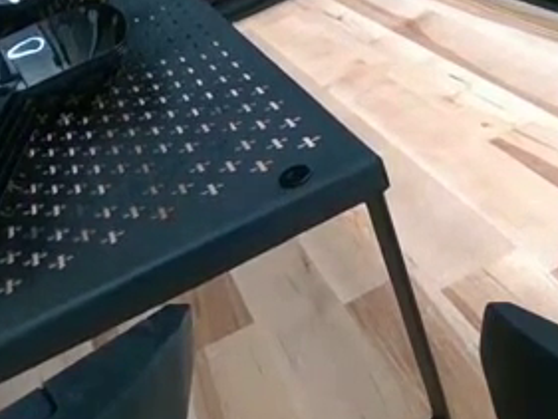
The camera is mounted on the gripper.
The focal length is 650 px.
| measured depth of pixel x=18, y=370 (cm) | 16.6 |
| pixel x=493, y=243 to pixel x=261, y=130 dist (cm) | 17.2 |
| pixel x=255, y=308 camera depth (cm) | 34.0 |
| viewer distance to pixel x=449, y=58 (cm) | 49.9 |
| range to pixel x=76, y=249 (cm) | 18.4 |
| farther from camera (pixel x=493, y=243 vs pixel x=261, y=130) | pixel x=493, y=243 |
